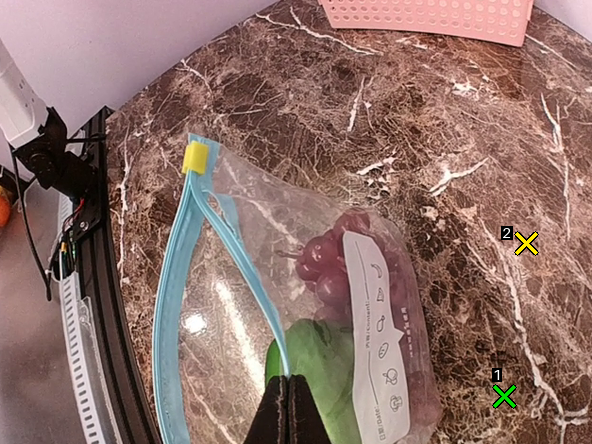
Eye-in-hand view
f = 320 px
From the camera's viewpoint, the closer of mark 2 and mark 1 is mark 1.
